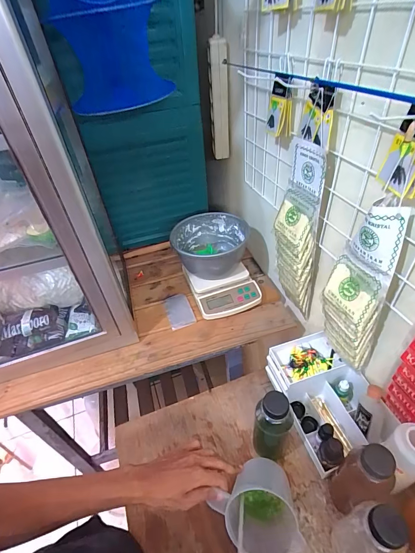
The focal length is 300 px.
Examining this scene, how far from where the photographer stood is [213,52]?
61.4 centimetres

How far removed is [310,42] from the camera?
0.448 meters

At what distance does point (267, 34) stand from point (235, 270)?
49.2cm

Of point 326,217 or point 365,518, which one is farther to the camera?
point 326,217

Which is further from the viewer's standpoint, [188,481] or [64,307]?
[64,307]

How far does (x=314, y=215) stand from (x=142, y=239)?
610 millimetres

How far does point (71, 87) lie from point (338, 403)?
952mm

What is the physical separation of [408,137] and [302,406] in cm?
52.8

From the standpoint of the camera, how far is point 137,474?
1.445ft

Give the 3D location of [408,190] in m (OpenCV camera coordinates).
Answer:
(0.242, -0.104, 0.359)

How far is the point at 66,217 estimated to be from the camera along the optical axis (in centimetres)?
48.2

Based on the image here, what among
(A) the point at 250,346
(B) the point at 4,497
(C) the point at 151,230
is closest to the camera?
(B) the point at 4,497

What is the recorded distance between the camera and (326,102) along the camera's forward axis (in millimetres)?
436

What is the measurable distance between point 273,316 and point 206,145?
613mm

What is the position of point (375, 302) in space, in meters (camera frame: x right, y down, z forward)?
(0.248, 0.039, 0.440)

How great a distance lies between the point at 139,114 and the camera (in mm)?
695

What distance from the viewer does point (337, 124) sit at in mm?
454

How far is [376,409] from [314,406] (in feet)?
0.423

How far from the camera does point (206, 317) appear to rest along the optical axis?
28.57 inches

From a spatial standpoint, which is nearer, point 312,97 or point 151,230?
point 312,97

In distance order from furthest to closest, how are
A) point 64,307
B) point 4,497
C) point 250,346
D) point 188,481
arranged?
point 250,346, point 64,307, point 188,481, point 4,497

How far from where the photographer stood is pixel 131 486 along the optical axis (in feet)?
1.382

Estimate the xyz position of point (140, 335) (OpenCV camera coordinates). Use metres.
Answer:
(-0.162, 0.143, 0.716)
